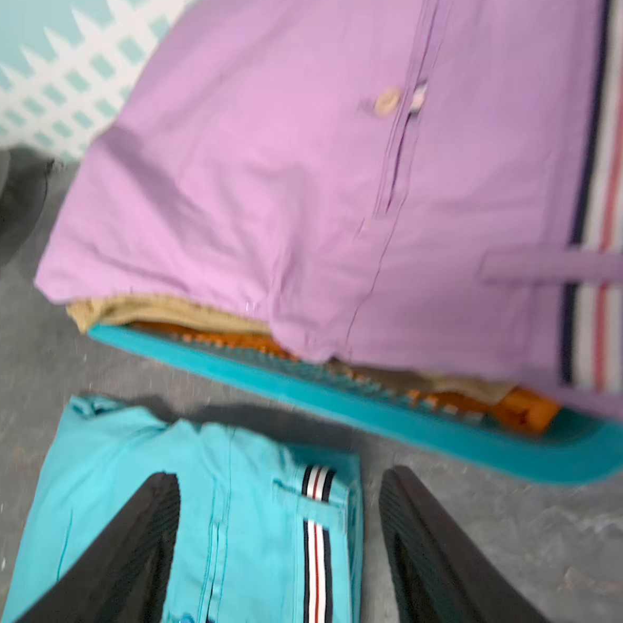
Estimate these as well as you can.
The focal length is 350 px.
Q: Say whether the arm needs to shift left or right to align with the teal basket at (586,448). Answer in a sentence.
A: With respect to the fingers, the teal basket at (586,448) is located on the right.
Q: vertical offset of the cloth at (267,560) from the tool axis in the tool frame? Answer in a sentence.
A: The gripper's vertical error to the cloth at (267,560), expressed in its own frame, is 0.17 m down.
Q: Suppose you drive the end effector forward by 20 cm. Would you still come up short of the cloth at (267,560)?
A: no
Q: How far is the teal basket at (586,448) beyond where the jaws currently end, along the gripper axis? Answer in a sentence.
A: In the gripper's forward direction, the gap from the tips to the teal basket at (586,448) measures 0.03 m.
